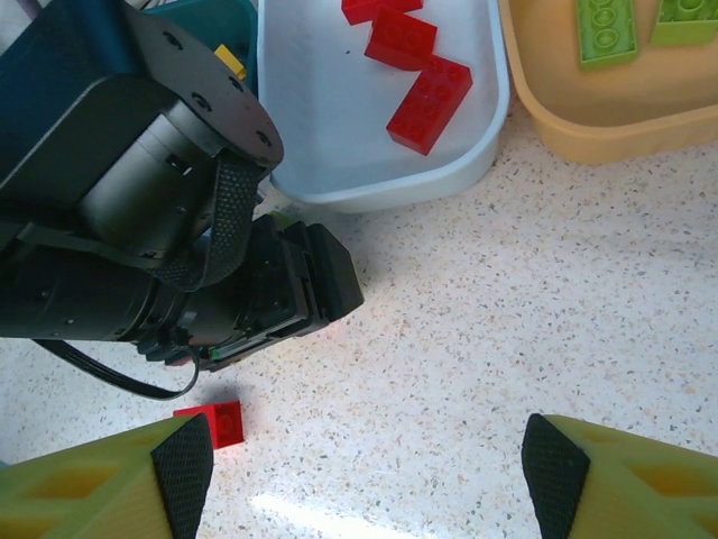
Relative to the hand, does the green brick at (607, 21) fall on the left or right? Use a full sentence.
Relative to my fingers, the green brick at (607, 21) is on my right.

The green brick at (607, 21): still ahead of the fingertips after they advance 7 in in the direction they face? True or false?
true

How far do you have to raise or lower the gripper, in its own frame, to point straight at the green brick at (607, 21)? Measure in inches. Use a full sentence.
The gripper's vertical error to the green brick at (607, 21), expressed in its own frame, is 3.7 in up.

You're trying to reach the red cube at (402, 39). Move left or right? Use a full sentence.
For alignment with the red cube at (402, 39), the direction of travel is right.

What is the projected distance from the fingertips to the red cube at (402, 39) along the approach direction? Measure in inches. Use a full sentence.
Along the tool axis, the red cube at (402, 39) sits beyond the tool tip by 11.8 in.

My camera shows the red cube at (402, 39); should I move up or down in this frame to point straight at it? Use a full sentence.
To aim directly at the red cube at (402, 39), the end effector must shift, in its own camera frame, up.

